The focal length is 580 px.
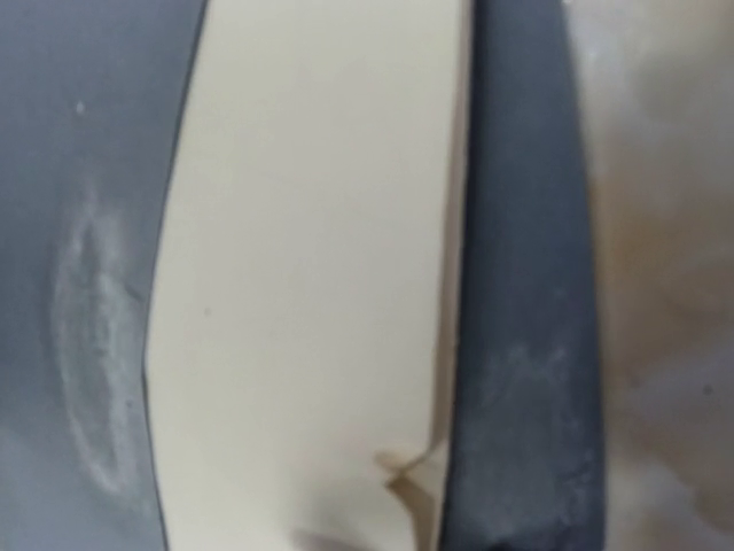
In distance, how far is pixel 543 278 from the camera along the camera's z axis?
3.02 inches

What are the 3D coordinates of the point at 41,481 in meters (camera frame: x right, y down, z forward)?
(-0.087, 0.056, 0.143)

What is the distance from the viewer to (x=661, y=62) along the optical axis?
0.064 meters

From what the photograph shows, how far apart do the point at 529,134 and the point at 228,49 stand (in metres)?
0.048

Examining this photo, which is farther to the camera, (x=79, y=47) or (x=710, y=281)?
(x=79, y=47)

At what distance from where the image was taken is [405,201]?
8.1cm

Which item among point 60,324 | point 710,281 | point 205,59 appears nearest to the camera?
point 710,281

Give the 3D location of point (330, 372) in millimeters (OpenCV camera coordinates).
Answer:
(-5, 15, 93)

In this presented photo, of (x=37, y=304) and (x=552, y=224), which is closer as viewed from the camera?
(x=552, y=224)

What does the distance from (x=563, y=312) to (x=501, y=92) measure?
0.100ft

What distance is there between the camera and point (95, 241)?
0.110m

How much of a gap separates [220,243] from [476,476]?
56 millimetres

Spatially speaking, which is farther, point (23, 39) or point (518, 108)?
point (23, 39)

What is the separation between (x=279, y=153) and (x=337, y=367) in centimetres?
3.5

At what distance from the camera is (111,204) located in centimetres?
10.6

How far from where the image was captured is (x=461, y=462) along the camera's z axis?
8.9 cm

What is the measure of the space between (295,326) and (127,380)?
0.151ft

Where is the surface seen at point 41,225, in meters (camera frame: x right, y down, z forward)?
(-0.069, -0.011, 0.116)

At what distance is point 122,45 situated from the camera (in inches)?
3.76

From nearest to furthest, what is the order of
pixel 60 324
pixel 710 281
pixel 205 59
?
pixel 710 281 < pixel 205 59 < pixel 60 324

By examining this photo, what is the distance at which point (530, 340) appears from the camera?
8.0 cm

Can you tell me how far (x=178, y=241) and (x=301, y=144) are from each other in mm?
31

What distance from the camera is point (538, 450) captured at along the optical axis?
83 millimetres
